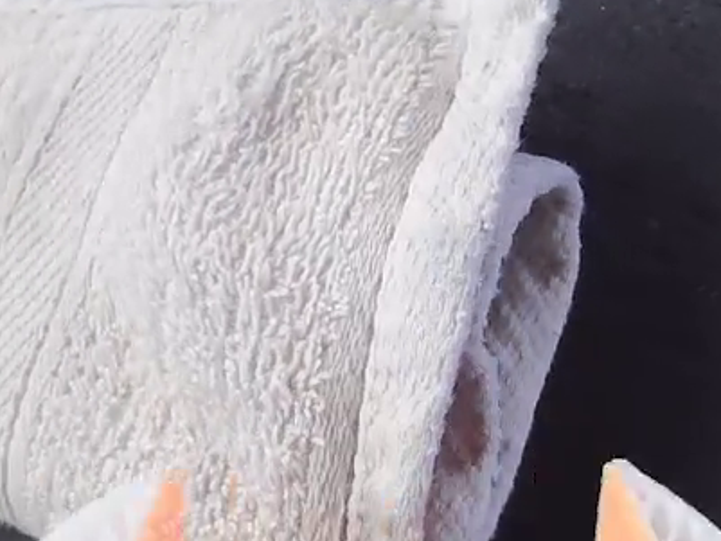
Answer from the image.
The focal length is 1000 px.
Q: How much distance separates the camera from the towel at (200, 238) in mm?
A: 126
Q: what is distance of pixel (448, 426) to the camera
Answer in mm.
A: 122
Q: How much distance separates the camera from pixel (166, 360) in mm?
A: 128
Q: Along the viewing direction, how far away is pixel (570, 347) in mm?
A: 148
Q: what is distance of pixel (83, 78) to the camera
Answer in mm.
A: 157
Q: For pixel (540, 304) and pixel (450, 277), how much farther from the camera is the first in mm?
A: 31
Q: Give an estimate of the distance between pixel (166, 360) and the towel at (200, 238). Answer in mm.
A: 17
